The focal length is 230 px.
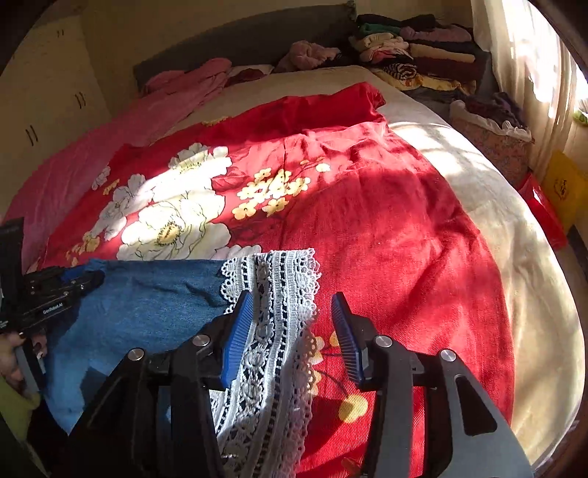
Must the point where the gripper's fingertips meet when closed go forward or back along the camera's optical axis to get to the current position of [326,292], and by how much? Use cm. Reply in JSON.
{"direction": "forward", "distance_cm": 2.2}

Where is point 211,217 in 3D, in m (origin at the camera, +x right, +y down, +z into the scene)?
(-0.093, -0.029, 0.250)

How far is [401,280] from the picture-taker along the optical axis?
0.483 feet

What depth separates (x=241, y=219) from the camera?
0.771 ft

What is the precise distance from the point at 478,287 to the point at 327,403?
14.1 centimetres

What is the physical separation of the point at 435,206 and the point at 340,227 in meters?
0.113

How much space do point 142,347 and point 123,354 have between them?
0.085 feet

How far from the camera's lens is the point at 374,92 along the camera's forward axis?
0.342 m

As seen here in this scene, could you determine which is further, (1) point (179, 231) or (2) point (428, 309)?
(1) point (179, 231)

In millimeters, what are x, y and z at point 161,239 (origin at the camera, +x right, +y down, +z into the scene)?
(-156, -2, 238)

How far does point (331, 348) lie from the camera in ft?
0.421

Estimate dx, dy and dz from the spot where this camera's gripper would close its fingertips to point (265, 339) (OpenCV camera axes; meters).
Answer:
(-0.018, 0.024, 0.001)

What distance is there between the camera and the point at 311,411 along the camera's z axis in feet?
0.325

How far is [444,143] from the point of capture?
0.974 ft

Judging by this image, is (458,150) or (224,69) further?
(224,69)

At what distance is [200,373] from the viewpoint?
0.062m

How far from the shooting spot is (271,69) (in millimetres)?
1360

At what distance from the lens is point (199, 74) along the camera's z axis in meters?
1.087

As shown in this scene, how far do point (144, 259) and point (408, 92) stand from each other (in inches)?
60.76

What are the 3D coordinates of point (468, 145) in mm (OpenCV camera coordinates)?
(342, -187, 307)

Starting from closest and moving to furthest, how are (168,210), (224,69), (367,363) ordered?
(367,363) < (168,210) < (224,69)

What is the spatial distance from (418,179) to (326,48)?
5.222ft

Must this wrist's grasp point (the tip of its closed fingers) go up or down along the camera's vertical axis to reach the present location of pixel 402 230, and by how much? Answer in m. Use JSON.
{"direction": "up", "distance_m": 0.046}

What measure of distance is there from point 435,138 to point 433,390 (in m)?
0.405

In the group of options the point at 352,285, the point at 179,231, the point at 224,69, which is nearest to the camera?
the point at 352,285

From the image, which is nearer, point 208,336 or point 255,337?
point 208,336

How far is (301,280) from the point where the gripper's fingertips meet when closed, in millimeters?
23
